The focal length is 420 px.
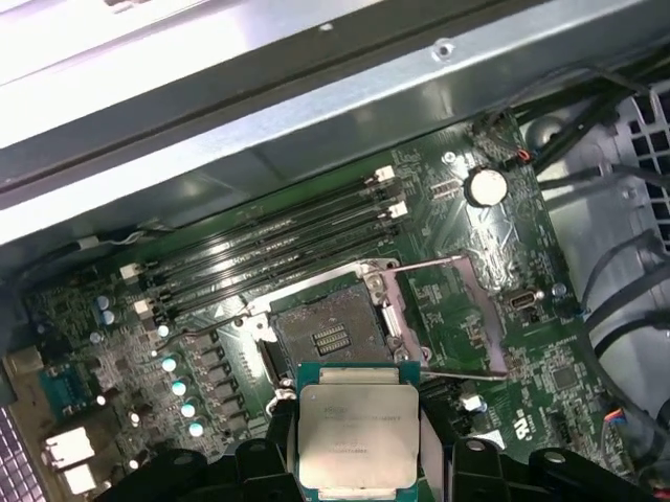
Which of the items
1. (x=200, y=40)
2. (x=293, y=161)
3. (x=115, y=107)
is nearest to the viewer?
(x=115, y=107)

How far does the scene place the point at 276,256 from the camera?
0.783 ft

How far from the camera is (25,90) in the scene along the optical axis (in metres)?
0.253

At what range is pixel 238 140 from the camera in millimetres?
89

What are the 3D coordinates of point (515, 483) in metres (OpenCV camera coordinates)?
(0.045, 0.056, 0.102)

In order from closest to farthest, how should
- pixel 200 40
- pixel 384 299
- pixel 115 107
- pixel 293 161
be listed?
pixel 115 107 < pixel 293 161 < pixel 384 299 < pixel 200 40

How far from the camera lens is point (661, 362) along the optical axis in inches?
10.24

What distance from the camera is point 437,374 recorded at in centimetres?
24.3

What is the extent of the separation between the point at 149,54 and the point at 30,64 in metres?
0.072

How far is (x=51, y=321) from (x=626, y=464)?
357mm

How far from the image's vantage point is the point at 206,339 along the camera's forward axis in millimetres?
237

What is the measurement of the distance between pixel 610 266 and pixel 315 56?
0.816ft

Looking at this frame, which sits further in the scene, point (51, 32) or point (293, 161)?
point (51, 32)

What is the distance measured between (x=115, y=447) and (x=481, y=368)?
0.222 meters

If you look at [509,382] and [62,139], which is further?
[509,382]

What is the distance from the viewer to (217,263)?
23.9cm

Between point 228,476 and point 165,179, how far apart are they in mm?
75

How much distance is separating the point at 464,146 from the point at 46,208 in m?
0.208

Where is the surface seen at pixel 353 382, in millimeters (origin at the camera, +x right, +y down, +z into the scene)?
(7, 46, 152)

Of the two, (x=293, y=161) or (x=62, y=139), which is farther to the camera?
(x=293, y=161)

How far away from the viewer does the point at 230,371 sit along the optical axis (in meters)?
0.243

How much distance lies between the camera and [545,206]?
0.788ft

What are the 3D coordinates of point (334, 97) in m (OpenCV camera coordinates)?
(0.000, -0.034, 0.089)
